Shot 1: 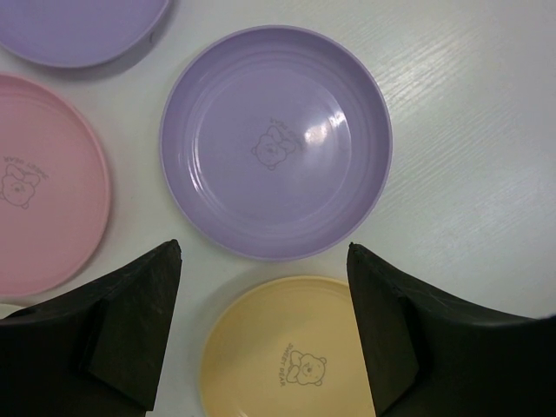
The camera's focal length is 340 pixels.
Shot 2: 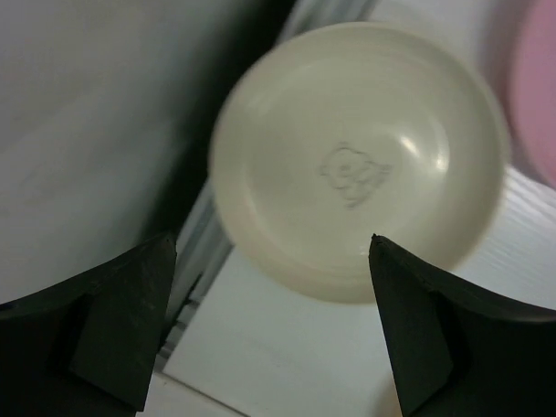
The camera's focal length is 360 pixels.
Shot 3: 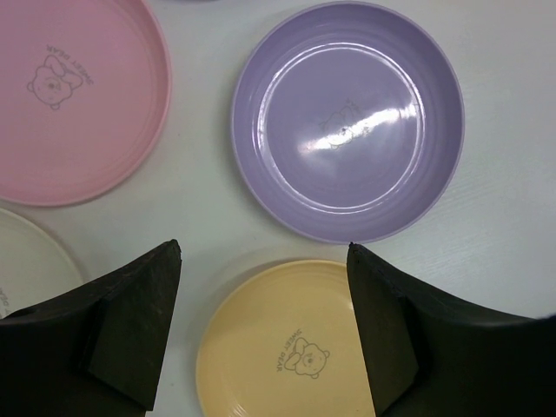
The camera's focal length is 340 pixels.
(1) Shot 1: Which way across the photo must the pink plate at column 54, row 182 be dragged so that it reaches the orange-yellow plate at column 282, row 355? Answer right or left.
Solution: right
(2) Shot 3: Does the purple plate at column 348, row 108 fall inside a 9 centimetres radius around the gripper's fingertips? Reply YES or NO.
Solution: NO
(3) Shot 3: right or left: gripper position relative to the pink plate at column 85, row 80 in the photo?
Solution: right
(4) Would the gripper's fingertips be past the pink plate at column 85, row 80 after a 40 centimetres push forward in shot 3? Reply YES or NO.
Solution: YES
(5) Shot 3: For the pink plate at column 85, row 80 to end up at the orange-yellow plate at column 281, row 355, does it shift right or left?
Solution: right
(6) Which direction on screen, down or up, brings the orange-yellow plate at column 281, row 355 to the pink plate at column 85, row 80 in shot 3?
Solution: up
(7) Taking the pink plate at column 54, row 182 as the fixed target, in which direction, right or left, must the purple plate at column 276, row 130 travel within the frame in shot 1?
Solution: left
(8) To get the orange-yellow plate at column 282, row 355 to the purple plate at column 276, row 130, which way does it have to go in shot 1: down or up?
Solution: up
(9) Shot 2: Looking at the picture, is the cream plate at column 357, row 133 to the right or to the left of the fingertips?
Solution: right
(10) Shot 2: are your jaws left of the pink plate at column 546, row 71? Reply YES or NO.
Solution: YES
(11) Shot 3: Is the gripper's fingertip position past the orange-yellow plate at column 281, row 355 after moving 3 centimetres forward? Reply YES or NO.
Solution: YES
